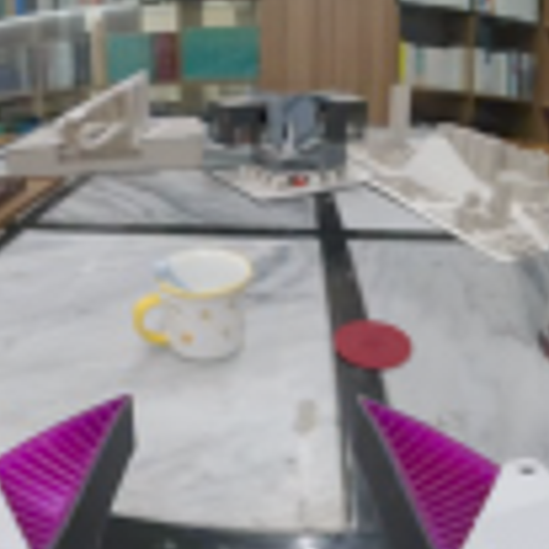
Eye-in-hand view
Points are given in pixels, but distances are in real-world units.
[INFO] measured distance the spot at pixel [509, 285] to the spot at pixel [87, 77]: 8.4ft
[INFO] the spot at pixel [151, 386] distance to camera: 1.5ft
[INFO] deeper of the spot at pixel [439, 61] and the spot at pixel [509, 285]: The spot at pixel [439, 61]
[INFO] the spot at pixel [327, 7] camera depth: 7.2ft
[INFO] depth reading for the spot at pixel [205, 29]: 7.5ft
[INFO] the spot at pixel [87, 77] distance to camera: 7.9ft
